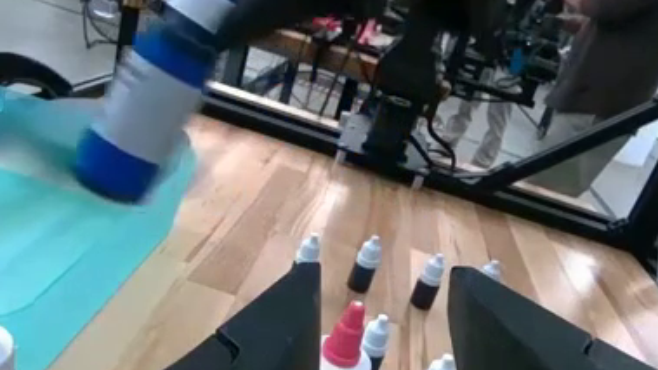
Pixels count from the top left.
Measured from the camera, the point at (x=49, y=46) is 3600 millimeters away.
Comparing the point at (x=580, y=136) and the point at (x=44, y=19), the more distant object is the point at (x=44, y=19).
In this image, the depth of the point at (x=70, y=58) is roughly 3514 millimeters.
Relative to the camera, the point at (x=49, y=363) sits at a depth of 308 millimeters.
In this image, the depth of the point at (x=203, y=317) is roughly 389 millimeters.
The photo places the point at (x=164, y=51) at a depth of 219 millimeters.
